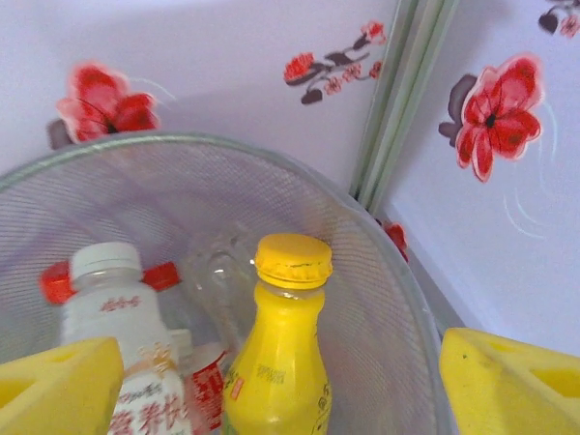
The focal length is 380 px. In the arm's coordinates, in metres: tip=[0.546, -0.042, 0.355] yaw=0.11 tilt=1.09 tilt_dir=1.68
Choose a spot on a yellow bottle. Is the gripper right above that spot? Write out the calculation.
Yellow bottle: at (280, 358)
Spot straight below the gripper: (284, 423)
Gap right in the picture ≈ -0.001 m
Gap up in the picture ≈ 0.029 m
Picture right, in the arm's axes = (cos(yaw), sin(yaw)) = (cos(0.11), sin(0.11)) = (0.994, 0.110)
Picture up, in the arm's axes = (-sin(yaw), cos(yaw)) = (-0.110, 0.994)
Move = gap right · picture right + gap up · picture up = -0.001 · (0.994, 0.110) + 0.029 · (-0.110, 0.994) = (-0.004, 0.029) m
Target = tip + move = (0.546, -0.042) + (-0.004, 0.029) = (0.542, -0.013) m
Length of the move = √((-0.004)² + 0.029²) = 0.029 m
Lined up (within 0.02 m)? 0.029 ≥ 0.02, so no
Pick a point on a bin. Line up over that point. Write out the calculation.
Bin: at (366, 250)
Spot straight below the gripper: (284, 423)
Gap right in the picture ≈ 0.044 m
Gap up in the picture ≈ 0.068 m
Picture right, in the arm's axes = (cos(yaw), sin(yaw)) = (cos(0.11), sin(0.11)) = (0.994, 0.110)
Picture up, in the arm's axes = (-sin(yaw), cos(yaw)) = (-0.110, 0.994)
Move = gap right · picture right + gap up · picture up = 0.044 · (0.994, 0.110) + 0.068 · (-0.110, 0.994) = (0.036, 0.072) m
Target = tip + move = (0.546, -0.042) + (0.036, 0.072) = (0.582, 0.030) m
Length of the move = √(0.036² + 0.072²) = 0.080 m
Lined up before the move (within 0.02 m)? 0.080 ≥ 0.02, so no
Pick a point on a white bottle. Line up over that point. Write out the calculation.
White bottle: at (137, 321)
Spot straight below the gripper: (284, 423)
Gap right in the picture ≈ -0.077 m
Gap up in the picture ≈ 0.047 m
Picture right, in the arm's axes = (cos(yaw), sin(yaw)) = (cos(0.11), sin(0.11)) = (0.994, 0.110)
Picture up, in the arm's axes = (-sin(yaw), cos(yaw)) = (-0.110, 0.994)
Move = gap right · picture right + gap up · picture up = -0.077 · (0.994, 0.110) + 0.047 · (-0.110, 0.994) = (-0.082, 0.038) m
Target = tip + move = (0.546, -0.042) + (-0.082, 0.038) = (0.464, -0.004) m
Length of the move = √((-0.082)² + 0.038²) = 0.090 m
Lined up before the move (within 0.02 m)? 0.090 ≥ 0.02, so no
